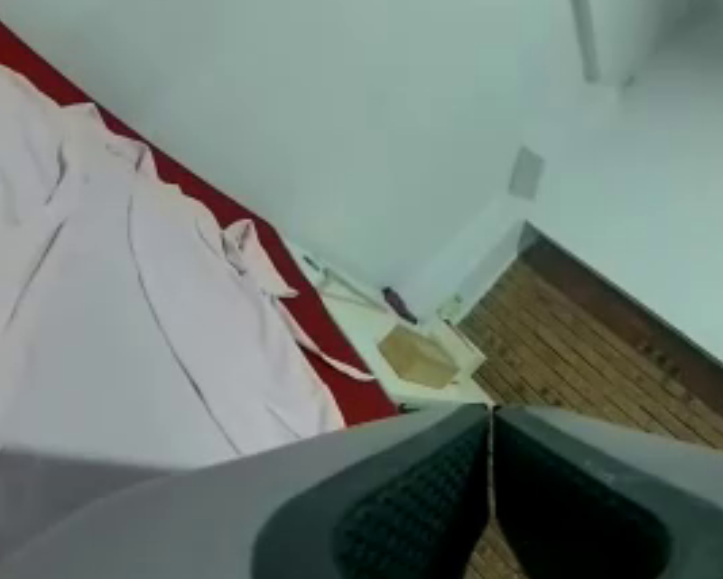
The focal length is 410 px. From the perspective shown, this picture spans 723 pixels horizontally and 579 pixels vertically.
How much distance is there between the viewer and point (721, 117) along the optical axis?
1232 millimetres

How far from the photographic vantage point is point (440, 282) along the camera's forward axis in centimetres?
172.8

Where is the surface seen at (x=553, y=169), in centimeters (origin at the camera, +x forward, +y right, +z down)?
(154.9, 80.6, -50.5)

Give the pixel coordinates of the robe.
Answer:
(17, 312)

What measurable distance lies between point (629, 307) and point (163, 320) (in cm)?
161.6

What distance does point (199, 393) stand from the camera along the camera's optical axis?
0.455 m

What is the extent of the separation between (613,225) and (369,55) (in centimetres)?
116.4

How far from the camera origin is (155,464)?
13.45 inches

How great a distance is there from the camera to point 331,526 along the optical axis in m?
0.064

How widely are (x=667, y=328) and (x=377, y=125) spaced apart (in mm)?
1345

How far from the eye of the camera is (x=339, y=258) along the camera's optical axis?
1466mm

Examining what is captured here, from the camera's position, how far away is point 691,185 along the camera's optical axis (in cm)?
126.3

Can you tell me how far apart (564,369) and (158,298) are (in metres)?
1.505

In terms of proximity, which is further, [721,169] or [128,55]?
[721,169]

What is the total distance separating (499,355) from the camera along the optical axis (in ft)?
5.607

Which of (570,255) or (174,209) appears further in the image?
(570,255)

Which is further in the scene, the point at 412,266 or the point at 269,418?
the point at 412,266

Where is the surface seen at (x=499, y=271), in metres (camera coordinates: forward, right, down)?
(1.803, 0.624, -0.070)
